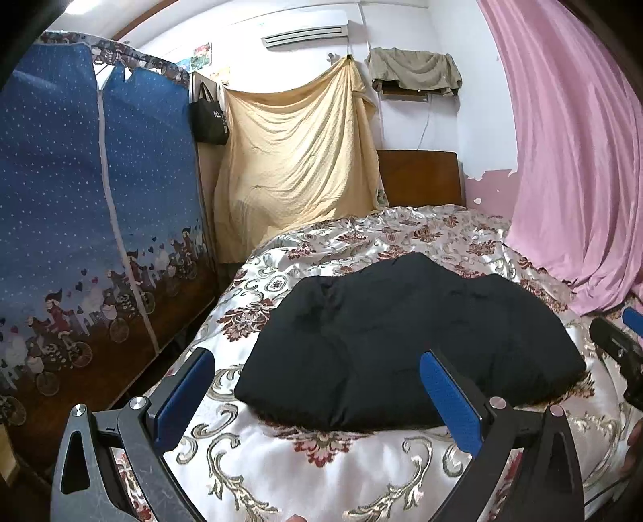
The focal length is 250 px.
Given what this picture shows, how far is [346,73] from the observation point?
1496 millimetres

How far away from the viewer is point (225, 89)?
1.44 m

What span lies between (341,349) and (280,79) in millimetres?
2322

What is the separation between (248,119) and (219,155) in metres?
0.39

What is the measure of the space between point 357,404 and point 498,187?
1753 mm

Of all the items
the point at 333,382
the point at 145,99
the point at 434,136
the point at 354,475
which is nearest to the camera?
the point at 354,475

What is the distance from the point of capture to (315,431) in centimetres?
22.7

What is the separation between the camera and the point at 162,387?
2.89 inches

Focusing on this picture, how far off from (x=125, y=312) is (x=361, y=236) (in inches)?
40.46

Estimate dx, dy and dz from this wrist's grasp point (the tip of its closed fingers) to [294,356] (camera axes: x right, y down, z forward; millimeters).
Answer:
(-27, 56, 150)

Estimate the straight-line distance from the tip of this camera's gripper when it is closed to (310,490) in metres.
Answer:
0.13

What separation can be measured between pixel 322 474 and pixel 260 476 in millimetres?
52

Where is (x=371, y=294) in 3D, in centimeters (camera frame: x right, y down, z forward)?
(8.0, 2.2, 36.5)

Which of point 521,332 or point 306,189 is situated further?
point 306,189

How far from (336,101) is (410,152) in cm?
71.2

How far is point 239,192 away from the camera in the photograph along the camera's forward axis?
1448mm

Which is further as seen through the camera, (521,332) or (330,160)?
(330,160)

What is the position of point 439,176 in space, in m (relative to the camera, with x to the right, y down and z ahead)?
(1.001, -0.848, 1.740)

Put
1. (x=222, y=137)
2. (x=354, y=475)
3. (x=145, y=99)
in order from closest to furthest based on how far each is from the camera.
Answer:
(x=354, y=475) < (x=145, y=99) < (x=222, y=137)

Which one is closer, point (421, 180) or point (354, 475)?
point (354, 475)

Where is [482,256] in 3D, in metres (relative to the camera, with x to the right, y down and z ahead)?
(0.619, -0.086, 0.786)

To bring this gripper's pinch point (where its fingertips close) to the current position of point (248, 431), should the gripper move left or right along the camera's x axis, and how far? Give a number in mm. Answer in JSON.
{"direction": "left", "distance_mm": 73}

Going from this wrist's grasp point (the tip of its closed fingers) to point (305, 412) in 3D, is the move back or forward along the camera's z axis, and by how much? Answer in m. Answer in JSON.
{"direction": "forward", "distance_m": 0.093}

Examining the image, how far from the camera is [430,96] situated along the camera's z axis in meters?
1.54

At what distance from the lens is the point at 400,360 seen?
0.26m

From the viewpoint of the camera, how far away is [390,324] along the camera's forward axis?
303 millimetres

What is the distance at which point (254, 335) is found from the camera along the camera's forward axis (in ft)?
1.41
